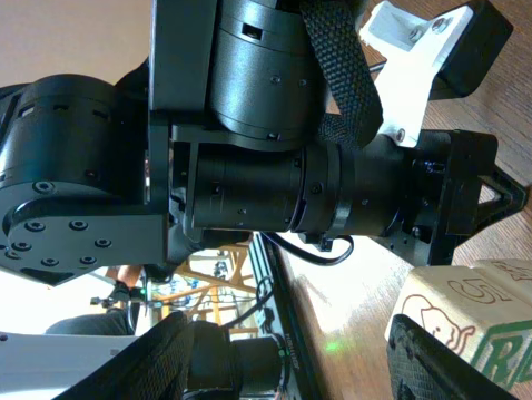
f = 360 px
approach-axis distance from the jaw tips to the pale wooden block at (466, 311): 0.8 cm
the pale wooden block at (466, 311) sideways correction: 5.1 cm to the right
